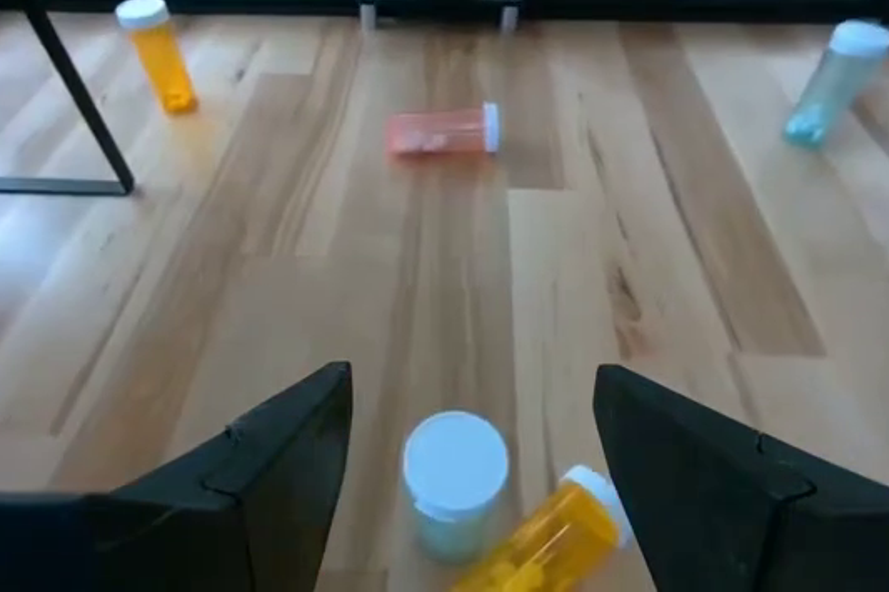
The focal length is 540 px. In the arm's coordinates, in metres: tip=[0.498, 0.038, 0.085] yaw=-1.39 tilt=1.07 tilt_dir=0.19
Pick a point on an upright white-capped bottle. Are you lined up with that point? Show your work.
Upright white-capped bottle: at (454, 476)
Where the gripper would land if it went straight down: (479, 464)
Offset right in the picture ≈ -0.006 m
Offset up in the picture ≈ -0.003 m
Picture right, in the arm's axes = (cos(yaw), sin(yaw)) = (cos(-1.39), sin(-1.39)) = (0.180, -0.984)
Picture up, in the arm's axes = (-sin(yaw), cos(yaw)) = (0.984, 0.180)
Move = offset right × picture right + offset up × picture up = -0.006 × (0.180, -0.984) + (-0.003) × (0.984, 0.180) = (-0.004, 0.005) m
Goal = tip + move = (0.498, 0.038) + (-0.004, 0.005) = (0.494, 0.043) m
Distance to move = √((-0.004)² + 0.005²) = 0.006 m
Lined up (within 0.02 m)? 0.006 < 0.02, so yes
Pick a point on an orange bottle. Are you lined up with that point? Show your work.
Orange bottle: at (542, 534)
Where the gripper would land if it went straight down: (479, 464)
Offset right in the picture ≈ 0.022 m
Offset up in the picture ≈ -0.003 m
Picture right, in the arm's axes = (cos(yaw), sin(yaw)) = (cos(-1.39), sin(-1.39)) = (0.180, -0.984)
Picture up, in the arm's axes = (-sin(yaw), cos(yaw)) = (0.984, 0.180)
Move = offset right × picture right + offset up × picture up = 0.022 × (0.180, -0.984) + (-0.003) × (0.984, 0.180) = (0.001, -0.022) m
Goal = tip + move = (0.498, 0.038) + (0.001, -0.022) = (0.499, 0.016) m
Distance to move = √(0.001² + (-0.022)²) = 0.022 m
Lined up (within 0.02 m)? 0.022 ≥ 0.02, so no
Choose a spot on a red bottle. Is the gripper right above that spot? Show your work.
Red bottle: at (441, 132)
Where the gripper would land if it went straight down: (479, 464)
Offset right in the picture ≈ -0.009 m
Offset up in the picture ≈ 0.216 m
Picture right, in the arm's axes = (cos(yaw), sin(yaw)) = (cos(-1.39), sin(-1.39)) = (0.180, -0.984)
Picture up, in the arm's axes = (-sin(yaw), cos(yaw)) = (0.984, 0.180)
Move = offset right × picture right + offset up × picture up = -0.009 × (0.180, -0.984) + 0.216 × (0.984, 0.180) = (0.211, 0.048) m
Goal = tip + move = (0.498, 0.038) + (0.211, 0.048) = (0.709, 0.086) m
Distance to move = √(0.211² + 0.048²) = 0.216 m
Lined up (within 0.02 m)? 0.216 ≥ 0.02, so no
